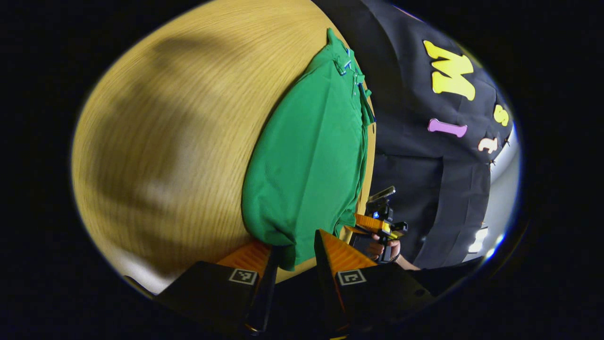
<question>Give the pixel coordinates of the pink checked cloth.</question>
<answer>not in view</answer>
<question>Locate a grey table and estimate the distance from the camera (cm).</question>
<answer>not found</answer>
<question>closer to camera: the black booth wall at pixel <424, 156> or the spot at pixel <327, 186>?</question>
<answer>spot at pixel <327, 186></answer>
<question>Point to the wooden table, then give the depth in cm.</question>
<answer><179, 141>, 5.8 cm</answer>
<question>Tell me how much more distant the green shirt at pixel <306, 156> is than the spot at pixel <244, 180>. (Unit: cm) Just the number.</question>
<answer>5.4</answer>
